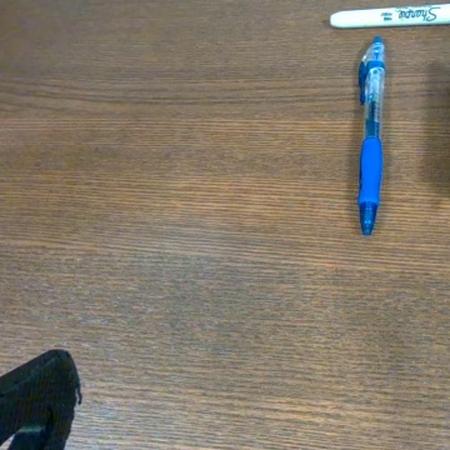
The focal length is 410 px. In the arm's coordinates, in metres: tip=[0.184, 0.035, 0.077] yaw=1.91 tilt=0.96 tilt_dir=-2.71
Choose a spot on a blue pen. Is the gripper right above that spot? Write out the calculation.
Blue pen: pixel (371, 68)
Spot straight below the gripper: (303, 404)
Gap right in the picture ≈ 0.046 m
Gap up in the picture ≈ 0.191 m
Picture right, in the arm's axes = (cos(yaw), sin(yaw)) = (cos(1.91), sin(1.91)) = (-0.333, 0.943)
Picture up, in the arm's axes = (-sin(yaw), cos(yaw)) = (-0.943, -0.333)
Move = gap right × picture right + gap up × picture up = 0.046 × (-0.333, 0.943) + 0.191 × (-0.943, -0.333) = (-0.195, -0.020) m
Target = tip + move = (0.184, 0.035) + (-0.195, -0.020) = (-0.011, 0.015) m
Distance to move = √((-0.195)² + (-0.020)²) = 0.196 m
Lined up (within 0.02 m)? 0.196 ≥ 0.02, so no
